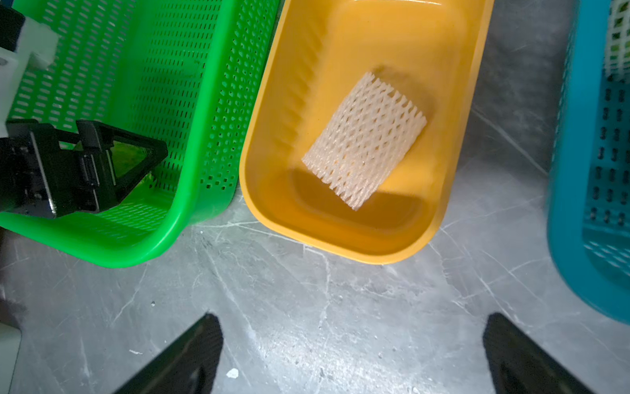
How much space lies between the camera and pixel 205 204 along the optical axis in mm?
240

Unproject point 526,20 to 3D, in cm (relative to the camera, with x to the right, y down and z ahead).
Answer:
(19.0, -14.9, 21.0)

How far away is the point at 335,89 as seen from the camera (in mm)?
268

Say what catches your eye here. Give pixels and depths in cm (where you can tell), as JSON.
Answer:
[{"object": "whitish foam net", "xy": [365, 139]}, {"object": "blue perforated plastic basket", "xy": [563, 191], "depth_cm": 11.4}, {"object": "smooth yellow plastic tub", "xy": [265, 109], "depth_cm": 22.6}]

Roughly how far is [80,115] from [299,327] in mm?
340

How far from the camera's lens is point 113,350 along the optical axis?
347mm

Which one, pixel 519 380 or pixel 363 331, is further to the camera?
pixel 363 331

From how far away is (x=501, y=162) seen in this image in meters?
0.212

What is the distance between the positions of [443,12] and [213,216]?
290 mm

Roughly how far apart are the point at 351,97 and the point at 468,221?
0.143 m

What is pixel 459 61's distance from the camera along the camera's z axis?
0.727 feet

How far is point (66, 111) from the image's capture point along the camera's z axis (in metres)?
0.332

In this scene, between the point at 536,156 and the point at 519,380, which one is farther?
the point at 536,156

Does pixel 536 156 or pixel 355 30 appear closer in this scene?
pixel 536 156

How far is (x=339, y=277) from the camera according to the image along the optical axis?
0.257 m

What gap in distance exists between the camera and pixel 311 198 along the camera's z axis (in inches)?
10.57

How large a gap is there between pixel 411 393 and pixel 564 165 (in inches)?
8.10

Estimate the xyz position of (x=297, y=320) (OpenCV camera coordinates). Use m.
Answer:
(-0.015, 0.109, 0.269)
